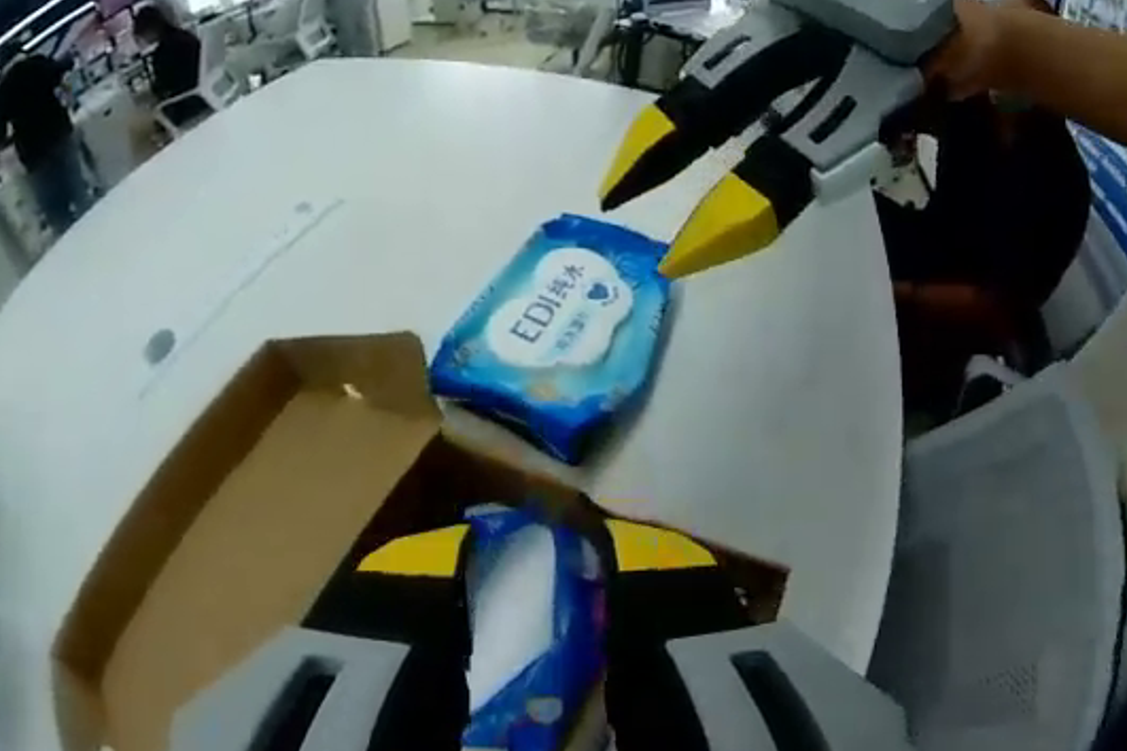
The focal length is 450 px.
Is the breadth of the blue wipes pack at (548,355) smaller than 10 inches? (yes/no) Yes
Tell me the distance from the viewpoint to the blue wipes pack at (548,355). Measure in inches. 10.3
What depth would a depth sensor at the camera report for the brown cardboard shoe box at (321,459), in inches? 7.7
